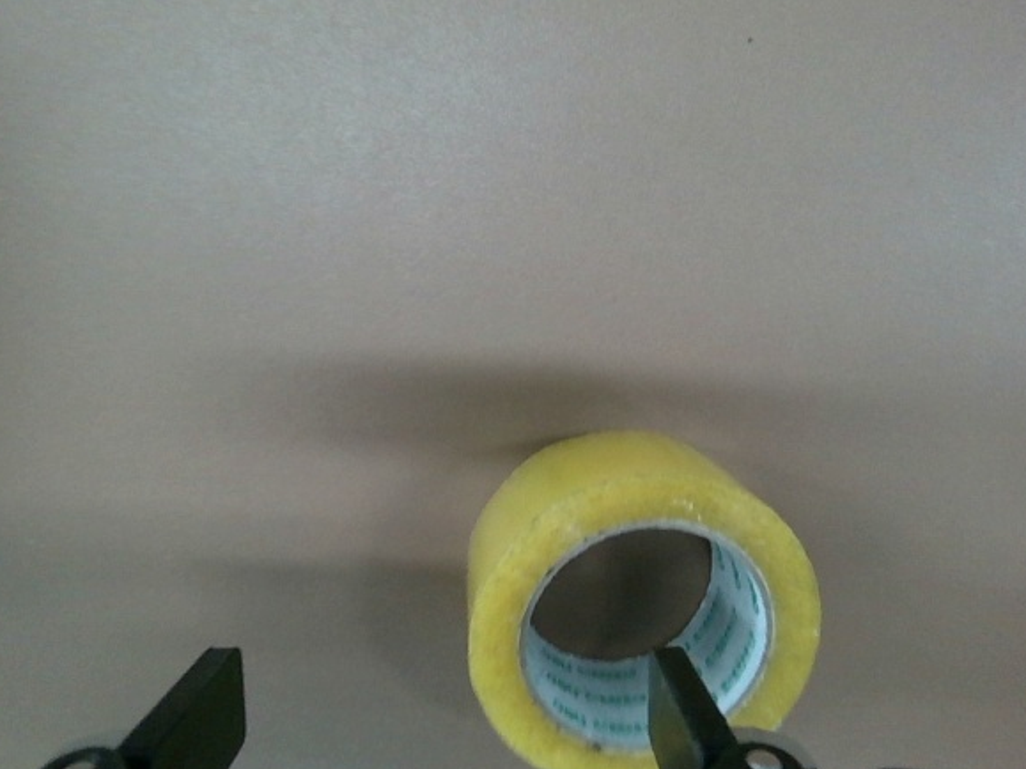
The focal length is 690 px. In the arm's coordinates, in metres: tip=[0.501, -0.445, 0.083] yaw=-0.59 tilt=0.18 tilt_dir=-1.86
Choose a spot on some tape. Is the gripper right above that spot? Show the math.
Tape: pixel (562, 704)
Going straight down, the gripper lands at: (448, 521)
Error right in the picture: about 0.033 m
Error up in the picture: about -0.043 m
Picture right, in the arm's axes = (cos(yaw), sin(yaw)) = (cos(-0.59), sin(-0.59)) = (0.831, -0.556)
Picture up, in the arm's axes = (-sin(yaw), cos(yaw)) = (0.556, 0.831)
Move = error right * picture right + error up * picture up = 0.033 * (0.831, -0.556) + (-0.043) * (0.556, 0.831) = (0.004, -0.054) m
Goal = tip + move = (0.501, -0.445) + (0.004, -0.054) = (0.505, -0.499) m
Distance to move = sqrt(0.004^2 + (-0.054)^2) = 0.054 m
Lined up (within 0.02 m)? 0.054 >= 0.02, so no
